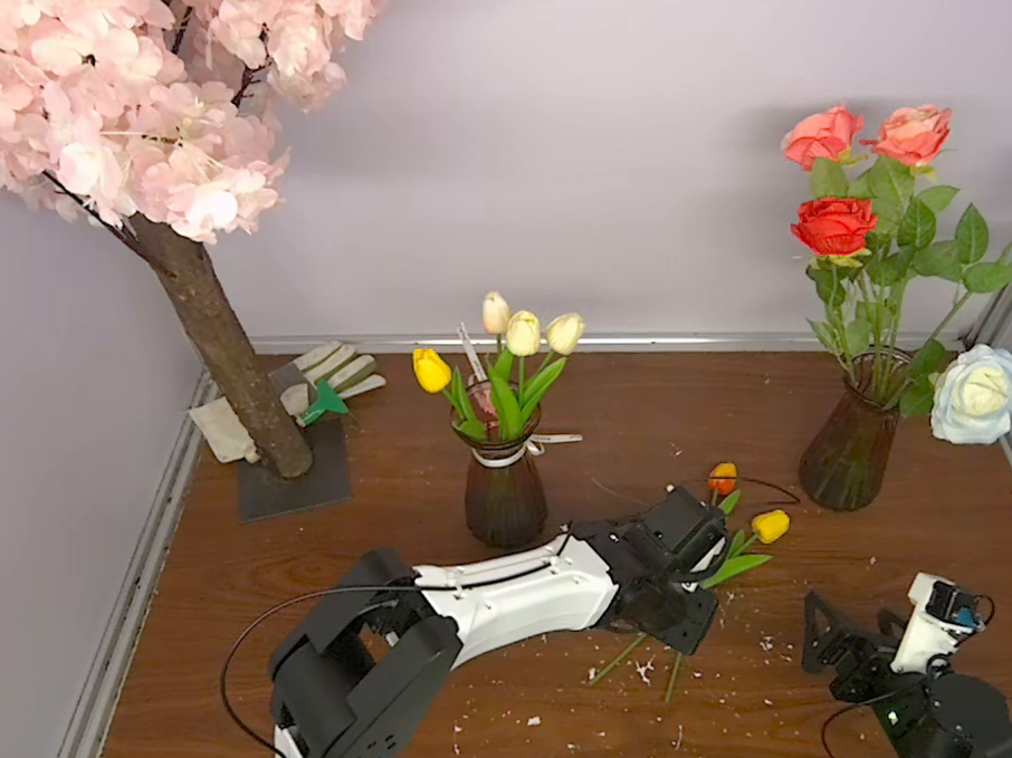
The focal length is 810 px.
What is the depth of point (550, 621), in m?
0.614
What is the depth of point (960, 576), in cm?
97.9
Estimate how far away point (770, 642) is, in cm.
93.1
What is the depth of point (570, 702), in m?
0.889
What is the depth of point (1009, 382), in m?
0.700
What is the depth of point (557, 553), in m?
0.636
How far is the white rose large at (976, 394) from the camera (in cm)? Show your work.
Actual size ≈ 8.9 cm
Endpoints: (976, 344), (976, 444)
Apparent size = 444 − 344 = 100 px
Distance from the camera = focal length × actual size / apparent size = 810 × 8.9 / 100 = 72.1 cm
